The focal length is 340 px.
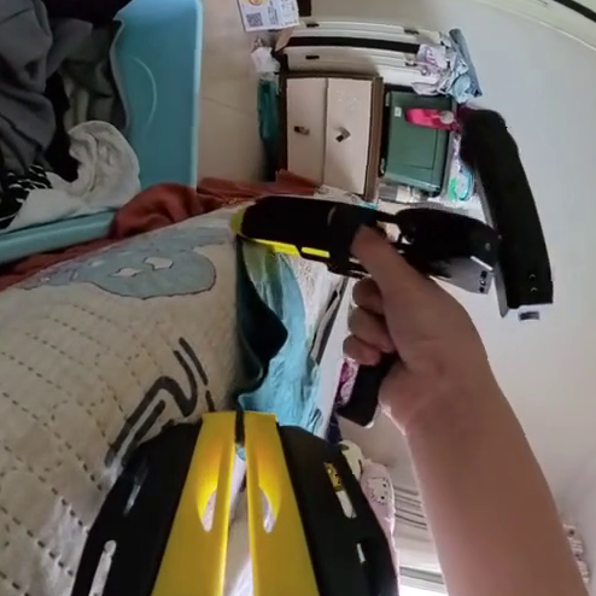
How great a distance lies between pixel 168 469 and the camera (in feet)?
0.26

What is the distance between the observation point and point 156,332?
0.14 m

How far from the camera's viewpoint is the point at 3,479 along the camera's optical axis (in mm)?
58

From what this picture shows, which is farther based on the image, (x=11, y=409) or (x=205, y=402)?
(x=205, y=402)

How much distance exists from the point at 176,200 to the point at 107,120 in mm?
199

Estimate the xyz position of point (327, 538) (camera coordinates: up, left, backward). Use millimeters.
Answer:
(-53, -9, -63)

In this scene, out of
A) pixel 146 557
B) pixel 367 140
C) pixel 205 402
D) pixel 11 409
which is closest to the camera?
pixel 146 557

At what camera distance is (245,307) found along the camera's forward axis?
0.21m

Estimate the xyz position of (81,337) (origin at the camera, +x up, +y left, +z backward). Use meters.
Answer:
(-0.011, 0.081, -0.112)

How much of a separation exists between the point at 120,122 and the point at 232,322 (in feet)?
1.44

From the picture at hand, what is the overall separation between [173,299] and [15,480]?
0.12 m

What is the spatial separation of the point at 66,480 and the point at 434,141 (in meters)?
1.85

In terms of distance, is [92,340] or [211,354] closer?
[92,340]

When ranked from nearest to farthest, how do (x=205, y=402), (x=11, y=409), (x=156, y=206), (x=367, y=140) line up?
(x=11, y=409) < (x=205, y=402) < (x=156, y=206) < (x=367, y=140)

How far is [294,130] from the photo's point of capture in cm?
147.4

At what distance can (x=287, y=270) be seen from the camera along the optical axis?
31.0 cm

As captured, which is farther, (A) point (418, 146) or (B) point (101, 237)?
(A) point (418, 146)

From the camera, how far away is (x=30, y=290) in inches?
5.30

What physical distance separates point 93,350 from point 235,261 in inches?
5.50

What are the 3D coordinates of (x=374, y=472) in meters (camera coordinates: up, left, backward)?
(-0.983, -0.484, -1.791)

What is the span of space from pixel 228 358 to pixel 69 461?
0.350 ft

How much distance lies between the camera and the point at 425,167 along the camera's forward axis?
1.63 metres

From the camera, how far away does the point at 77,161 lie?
422 millimetres
